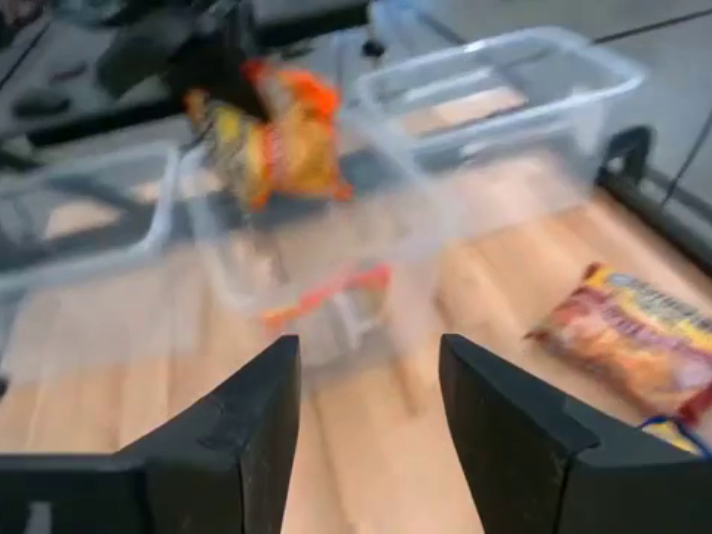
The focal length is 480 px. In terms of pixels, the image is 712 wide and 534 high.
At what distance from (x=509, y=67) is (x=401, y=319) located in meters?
0.381

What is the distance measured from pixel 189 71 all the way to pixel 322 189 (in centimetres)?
12.2

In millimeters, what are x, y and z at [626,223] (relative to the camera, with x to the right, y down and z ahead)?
(296, -48, 542)

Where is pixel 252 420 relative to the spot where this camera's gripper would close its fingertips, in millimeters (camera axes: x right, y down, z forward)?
(-19, 2, -45)

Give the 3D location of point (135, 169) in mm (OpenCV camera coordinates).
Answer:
(-246, -108, 521)

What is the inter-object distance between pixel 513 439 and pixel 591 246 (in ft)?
1.651

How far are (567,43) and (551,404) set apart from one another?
59.4cm

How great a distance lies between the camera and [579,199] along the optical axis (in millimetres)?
565

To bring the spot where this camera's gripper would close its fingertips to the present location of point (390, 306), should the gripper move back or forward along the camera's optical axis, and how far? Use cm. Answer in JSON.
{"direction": "forward", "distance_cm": 26.1}

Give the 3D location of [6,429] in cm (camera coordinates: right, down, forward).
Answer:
(-33.6, 15.6, 43.9)

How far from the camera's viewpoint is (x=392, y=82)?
565 millimetres

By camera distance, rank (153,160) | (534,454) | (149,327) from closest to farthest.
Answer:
(534,454) → (149,327) → (153,160)

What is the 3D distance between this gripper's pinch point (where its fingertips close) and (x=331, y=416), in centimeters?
32.3

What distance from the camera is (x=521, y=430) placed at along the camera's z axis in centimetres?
7.2

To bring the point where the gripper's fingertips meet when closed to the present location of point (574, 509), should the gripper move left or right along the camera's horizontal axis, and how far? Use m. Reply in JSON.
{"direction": "right", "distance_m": 0.023}

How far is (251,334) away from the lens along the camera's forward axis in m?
0.490

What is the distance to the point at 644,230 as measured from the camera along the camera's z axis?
0.531 meters

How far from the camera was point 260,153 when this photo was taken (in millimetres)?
341

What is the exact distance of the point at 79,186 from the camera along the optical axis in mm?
521

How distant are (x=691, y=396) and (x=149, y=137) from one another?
2.904 feet

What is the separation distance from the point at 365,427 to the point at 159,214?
0.253 meters

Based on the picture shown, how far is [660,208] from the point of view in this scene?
528mm

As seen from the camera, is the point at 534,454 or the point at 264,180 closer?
the point at 534,454

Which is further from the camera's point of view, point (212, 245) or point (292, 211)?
point (292, 211)

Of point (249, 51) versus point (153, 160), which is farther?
point (153, 160)

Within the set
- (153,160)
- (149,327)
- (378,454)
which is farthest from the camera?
(153,160)

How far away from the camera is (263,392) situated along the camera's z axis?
74mm
